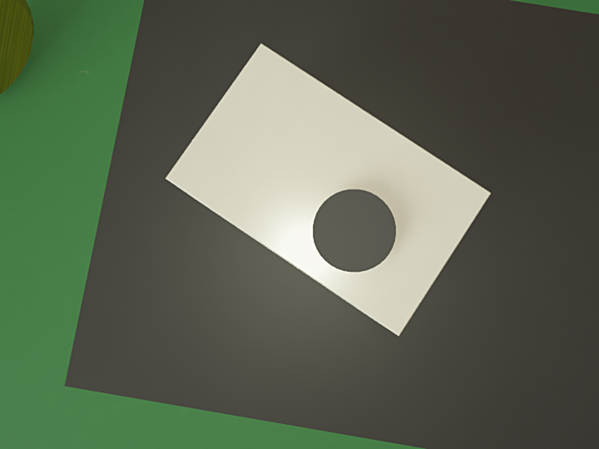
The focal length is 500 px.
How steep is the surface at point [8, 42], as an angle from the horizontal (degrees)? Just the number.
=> 90
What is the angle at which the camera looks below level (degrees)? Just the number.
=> 85
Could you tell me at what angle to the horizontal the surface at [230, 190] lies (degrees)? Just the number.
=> 0
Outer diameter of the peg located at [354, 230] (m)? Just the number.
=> 0.037
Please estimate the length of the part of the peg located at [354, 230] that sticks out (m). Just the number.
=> 0.007
